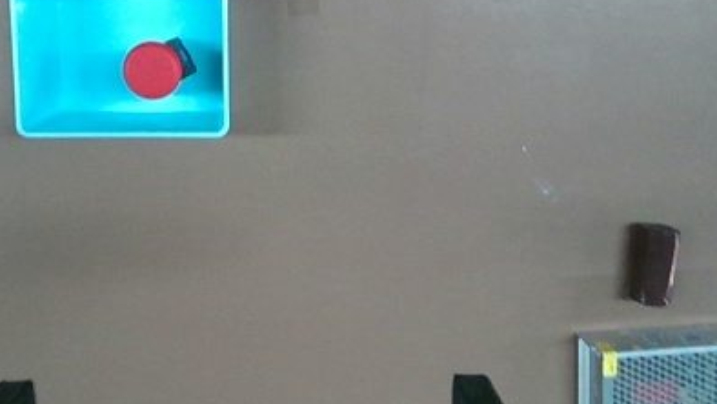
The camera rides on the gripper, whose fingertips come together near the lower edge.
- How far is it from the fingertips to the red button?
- Approx. 326 mm.
